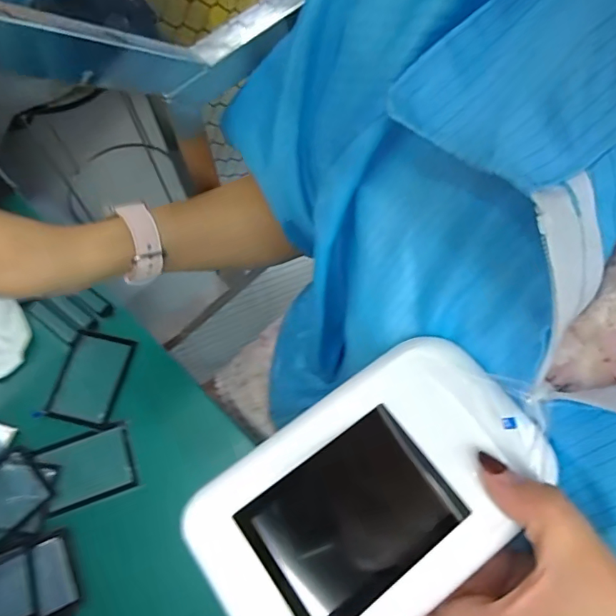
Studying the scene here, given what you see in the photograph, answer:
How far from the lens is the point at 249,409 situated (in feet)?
1.768

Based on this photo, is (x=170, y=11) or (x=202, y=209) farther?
(x=202, y=209)

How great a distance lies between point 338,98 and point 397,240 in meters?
0.073

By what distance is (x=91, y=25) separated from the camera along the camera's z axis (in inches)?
10.50

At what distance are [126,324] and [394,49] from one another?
336 millimetres

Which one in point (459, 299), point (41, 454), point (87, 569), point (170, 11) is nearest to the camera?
point (459, 299)

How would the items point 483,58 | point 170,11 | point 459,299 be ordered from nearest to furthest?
1. point 483,58
2. point 459,299
3. point 170,11

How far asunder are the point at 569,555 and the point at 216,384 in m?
0.448

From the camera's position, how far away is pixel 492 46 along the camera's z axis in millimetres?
169

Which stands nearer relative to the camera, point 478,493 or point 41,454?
point 478,493

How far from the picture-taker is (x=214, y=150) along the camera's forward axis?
1.357ft

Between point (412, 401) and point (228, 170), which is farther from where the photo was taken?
point (228, 170)

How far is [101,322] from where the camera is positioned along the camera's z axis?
426 mm

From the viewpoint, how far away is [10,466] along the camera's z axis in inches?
14.49

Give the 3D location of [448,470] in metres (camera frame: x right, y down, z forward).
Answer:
(0.061, 0.071, 0.201)

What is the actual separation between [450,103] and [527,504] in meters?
0.155

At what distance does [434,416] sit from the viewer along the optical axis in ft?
0.681

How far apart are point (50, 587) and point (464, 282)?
36.5cm

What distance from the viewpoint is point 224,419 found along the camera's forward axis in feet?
1.278

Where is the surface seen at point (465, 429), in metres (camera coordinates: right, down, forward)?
(0.069, 0.054, 0.204)

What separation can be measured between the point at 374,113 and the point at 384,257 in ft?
0.217

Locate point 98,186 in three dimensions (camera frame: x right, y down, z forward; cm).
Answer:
(-64.0, -36.5, 140.0)

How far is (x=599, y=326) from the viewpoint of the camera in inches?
6.81
